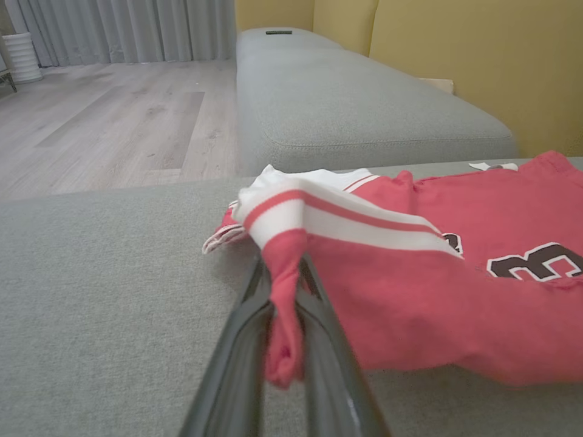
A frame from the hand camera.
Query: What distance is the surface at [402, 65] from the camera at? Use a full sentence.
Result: The picture puts the surface at [402, 65] at a depth of 116.2 cm.
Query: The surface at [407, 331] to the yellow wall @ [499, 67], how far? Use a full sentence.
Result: Going straight from the surface at [407, 331] to the yellow wall @ [499, 67] covers 86.2 cm.
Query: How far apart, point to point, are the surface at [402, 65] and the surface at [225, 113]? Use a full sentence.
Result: The distance from the surface at [402, 65] to the surface at [225, 113] is 100.1 cm.
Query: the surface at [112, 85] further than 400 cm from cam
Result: No.
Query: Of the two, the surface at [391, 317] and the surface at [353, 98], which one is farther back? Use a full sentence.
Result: Between the surface at [391, 317] and the surface at [353, 98], the object deeper in the scene is the surface at [353, 98].
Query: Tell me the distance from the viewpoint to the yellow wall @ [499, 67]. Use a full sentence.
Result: Looking through the camera, the yellow wall @ [499, 67] is about 72.6 cm away.
